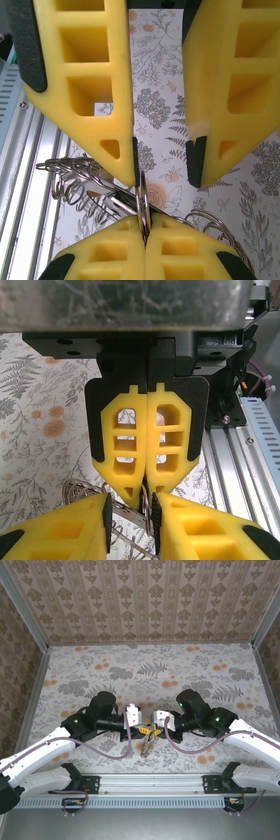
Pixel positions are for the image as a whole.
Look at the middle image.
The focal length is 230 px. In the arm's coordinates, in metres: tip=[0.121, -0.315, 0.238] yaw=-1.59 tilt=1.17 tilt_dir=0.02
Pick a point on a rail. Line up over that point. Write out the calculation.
Rail: at (255, 459)
Spot straight below the gripper: (137, 523)
Gap right in the picture ≈ 0.172 m
Gap up in the picture ≈ 0.145 m
Picture right, in the arm's axes = (cos(yaw), sin(yaw)) = (cos(-1.59), sin(-1.59)) = (-0.019, -1.000)
Picture up, in the arm's axes = (-sin(yaw), cos(yaw)) = (1.000, -0.019)
Move = gap right · picture right + gap up · picture up = 0.172 · (-0.019, -1.000) + 0.145 · (1.000, -0.019) = (0.142, -0.175) m
New position = tip + move = (0.121, -0.315) + (0.142, -0.175) = (0.263, -0.490) m
Length of the move = √(0.142² + (-0.175)²) = 0.225 m
Already lined up (within 0.02 m)? 0.225 ≥ 0.02, so no
